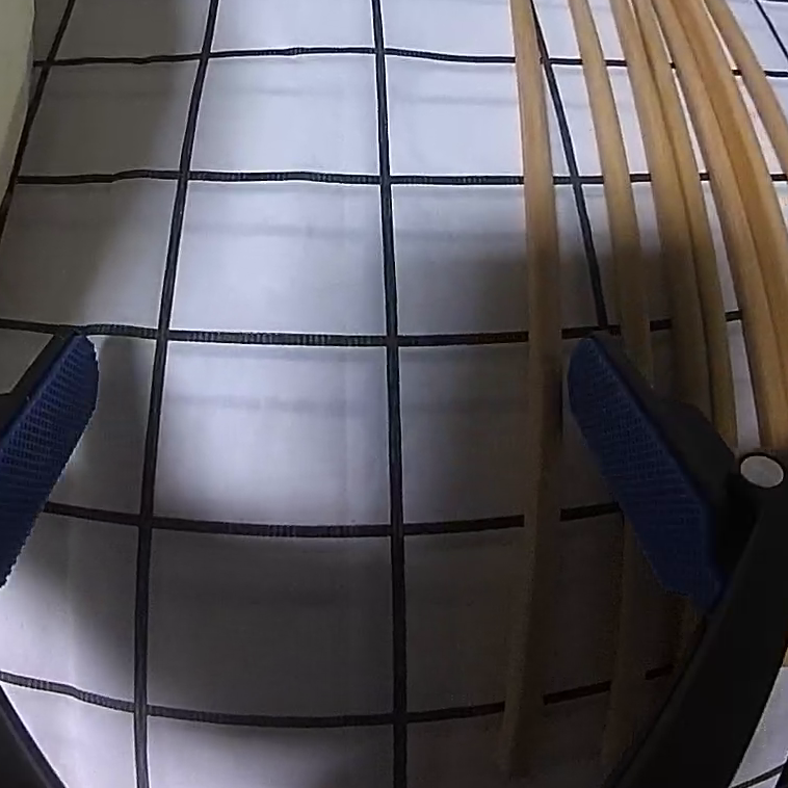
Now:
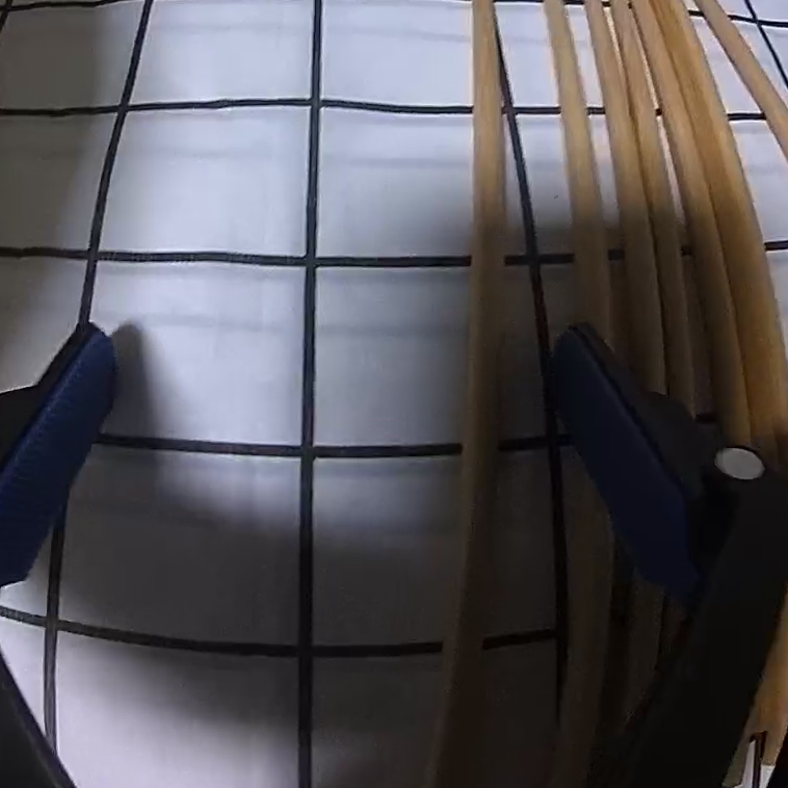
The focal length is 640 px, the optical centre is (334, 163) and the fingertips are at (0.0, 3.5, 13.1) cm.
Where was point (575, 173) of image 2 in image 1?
[603, 112]
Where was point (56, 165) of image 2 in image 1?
[143, 104]
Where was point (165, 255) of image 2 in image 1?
[254, 175]
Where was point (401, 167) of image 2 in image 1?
[456, 104]
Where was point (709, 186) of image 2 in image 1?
[720, 126]
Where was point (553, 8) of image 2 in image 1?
out of view
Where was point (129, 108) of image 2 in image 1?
[210, 56]
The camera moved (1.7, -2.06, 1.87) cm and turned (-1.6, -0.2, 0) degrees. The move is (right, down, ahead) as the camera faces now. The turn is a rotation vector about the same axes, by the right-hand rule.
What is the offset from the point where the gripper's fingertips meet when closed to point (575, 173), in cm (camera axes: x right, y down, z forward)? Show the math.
Match in image 1: (603, 112)
Lens distortion: significant, but it mostly cancels in the depth
Without the rotation = (603, 112) rotated by (1.6, 0.2, 0) degrees = (606, 94)
Parallax in y = 94 - 173 = -79 px
Pixels from centre = 94 - 163 = -69 px
Depth = (focal length · move down - pixels from centre · move ahead) / parallax = (640 · (-2.06) - (-69) · 1.87) / (-79) = (-1318.4 - (-129.03)) / (-79) = -1189.37 / (-79) = 15.1 cm
Right of the camera ≈ 6.0 cm
Down from the camera ≈ 0.3 cm
From the fingertips = (right, down, depth) - fingertips = (6.0, 0.3, 15.1) - (0.0, 3.5, 13.1) = (6.0, -3.2, 2.0) cm
Between the fingers? no
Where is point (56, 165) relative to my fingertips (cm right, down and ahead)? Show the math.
Match in image 1: (143, 104)
Lens distortion: too large to triangulate
Depth by eye ≈ 14.3 cm
Right of the camera ≈ -6.6 cm
Down from the camera ≈ 0.1 cm
From the fingertips = (right, down, depth) - fingertips = (-6.6, 0.1, 14.3) - (0.0, 3.5, 13.1) = (-6.6, -3.4, 1.2) cm
Between the fingers? no
